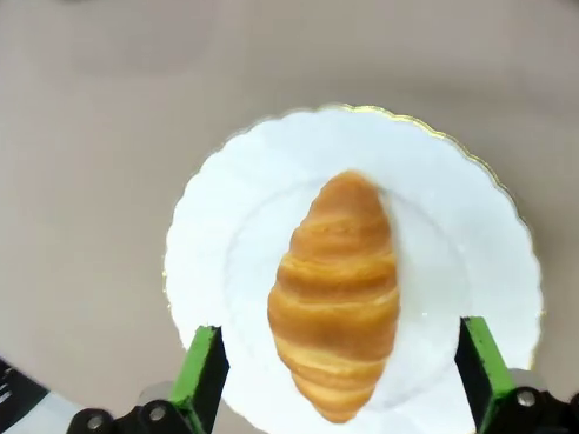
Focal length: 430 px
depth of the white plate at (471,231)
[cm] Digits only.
18.7

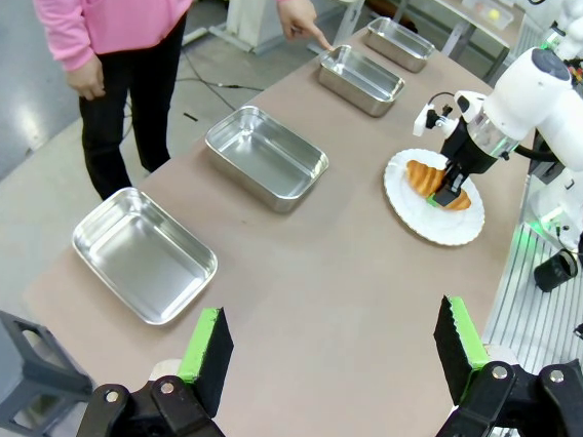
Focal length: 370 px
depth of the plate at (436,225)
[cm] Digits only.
65.0

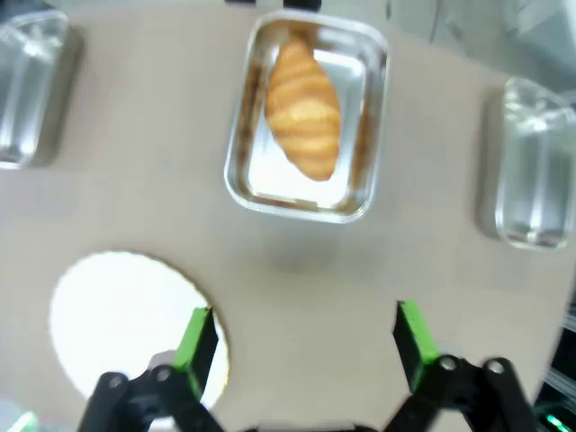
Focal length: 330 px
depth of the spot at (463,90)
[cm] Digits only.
31.8

